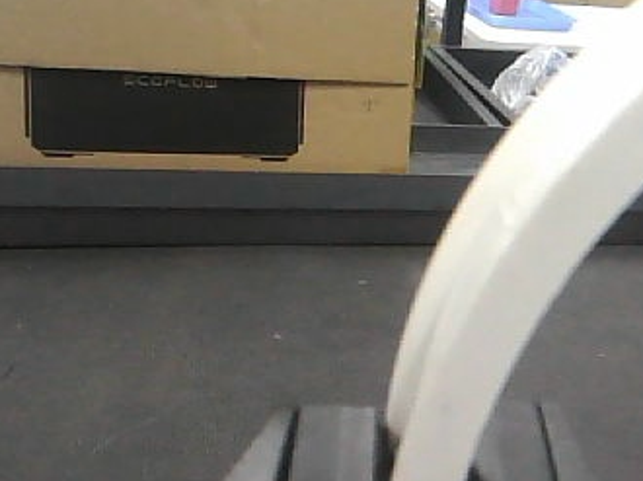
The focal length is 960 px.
depth reading for the point at (534, 335): 799 mm
depth reading for the point at (529, 384): 729 mm
depth reading for the point at (361, 36): 874 mm
depth reading for the point at (199, 22): 846 mm
depth reading for the point at (406, 306): 832 mm
